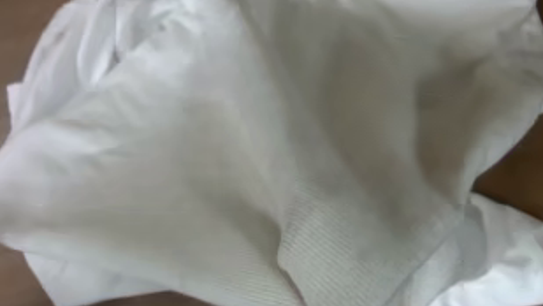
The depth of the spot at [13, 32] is 502 mm.
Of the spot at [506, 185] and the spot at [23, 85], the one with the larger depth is the spot at [23, 85].
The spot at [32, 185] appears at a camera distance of 472 mm.
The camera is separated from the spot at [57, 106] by 473 mm.
